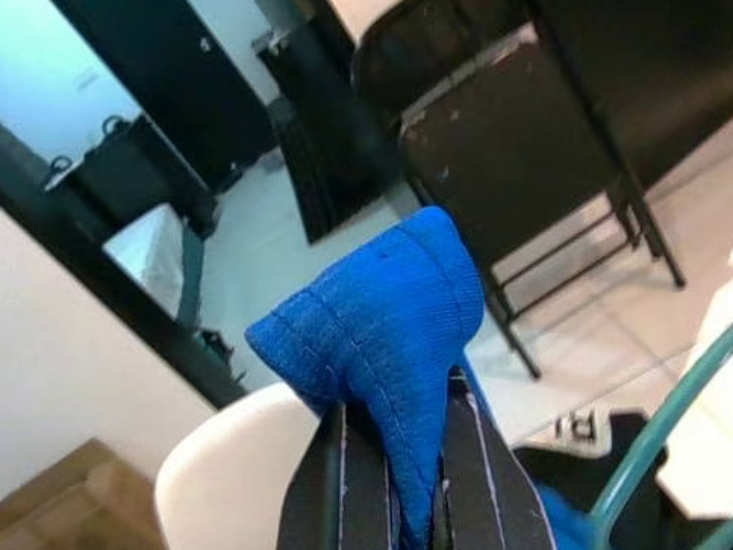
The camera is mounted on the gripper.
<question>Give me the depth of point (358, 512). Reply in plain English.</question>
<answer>Depth: 2.7 in.</answer>
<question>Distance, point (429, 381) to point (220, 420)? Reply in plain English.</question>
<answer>Somewhere around 27.0 in.</answer>
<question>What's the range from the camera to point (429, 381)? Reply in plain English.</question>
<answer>Roughly 3.3 in.</answer>
